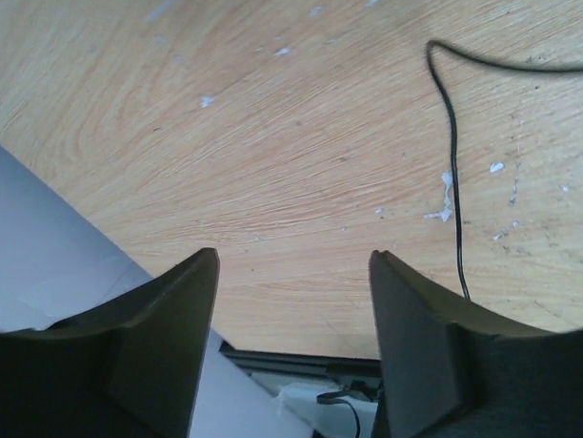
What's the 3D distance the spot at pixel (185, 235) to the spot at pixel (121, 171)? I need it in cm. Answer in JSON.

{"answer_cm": 8.5}

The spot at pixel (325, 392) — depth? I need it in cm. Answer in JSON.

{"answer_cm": 51.8}

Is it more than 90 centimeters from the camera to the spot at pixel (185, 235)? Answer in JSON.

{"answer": false}

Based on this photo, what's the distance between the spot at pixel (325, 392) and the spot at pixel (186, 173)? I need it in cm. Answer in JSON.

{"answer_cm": 37.8}

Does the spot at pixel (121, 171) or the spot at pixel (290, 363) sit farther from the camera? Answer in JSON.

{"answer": "spot at pixel (290, 363)"}

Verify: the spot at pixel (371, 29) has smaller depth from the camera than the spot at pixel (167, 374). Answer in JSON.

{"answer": false}

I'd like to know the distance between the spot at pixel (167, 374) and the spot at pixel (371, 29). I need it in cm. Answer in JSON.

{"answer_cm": 15.8}

